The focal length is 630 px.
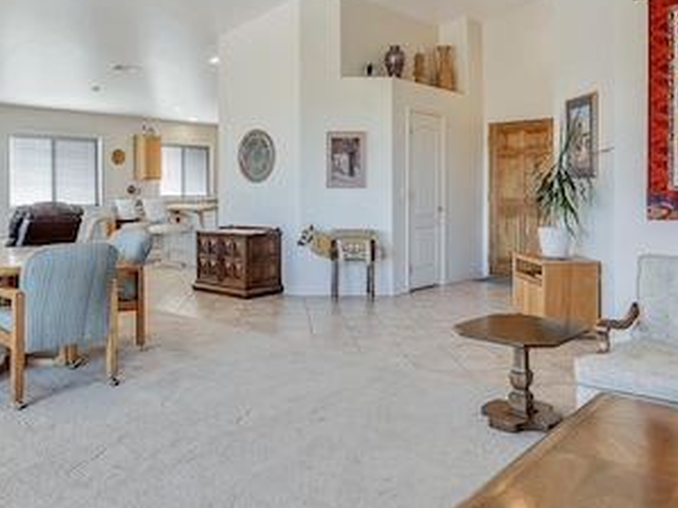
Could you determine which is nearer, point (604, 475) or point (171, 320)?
point (604, 475)

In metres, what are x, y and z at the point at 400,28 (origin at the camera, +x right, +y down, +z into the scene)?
(0.69, -2.62, 7.12)

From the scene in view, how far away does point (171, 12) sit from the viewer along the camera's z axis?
6.19m

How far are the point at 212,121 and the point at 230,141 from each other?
6.46 meters

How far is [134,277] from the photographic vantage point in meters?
4.38

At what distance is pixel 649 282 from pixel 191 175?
11.6 m

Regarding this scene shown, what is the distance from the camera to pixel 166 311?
5.85 meters

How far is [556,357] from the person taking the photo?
442cm

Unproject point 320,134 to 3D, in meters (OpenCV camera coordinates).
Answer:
(-0.20, -1.26, 6.49)

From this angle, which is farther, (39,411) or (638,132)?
(638,132)

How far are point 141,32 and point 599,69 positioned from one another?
4775 mm

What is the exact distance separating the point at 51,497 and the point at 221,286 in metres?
4.34

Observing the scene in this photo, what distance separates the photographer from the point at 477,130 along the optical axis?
303 inches

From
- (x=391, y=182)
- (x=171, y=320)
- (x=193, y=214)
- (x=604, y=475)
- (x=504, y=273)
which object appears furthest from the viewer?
(x=193, y=214)

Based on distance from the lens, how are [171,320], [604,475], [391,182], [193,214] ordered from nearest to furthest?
[604,475] → [171,320] → [391,182] → [193,214]

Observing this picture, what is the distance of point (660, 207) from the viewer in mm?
4217

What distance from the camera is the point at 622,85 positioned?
433cm

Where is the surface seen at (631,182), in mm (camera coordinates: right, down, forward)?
(1959, -502, 4348)

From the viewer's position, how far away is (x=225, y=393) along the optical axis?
3.57 m

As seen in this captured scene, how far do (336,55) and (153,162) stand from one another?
682cm

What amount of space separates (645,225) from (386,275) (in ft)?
9.33

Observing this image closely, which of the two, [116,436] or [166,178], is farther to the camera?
[166,178]

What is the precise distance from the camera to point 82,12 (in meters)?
5.92
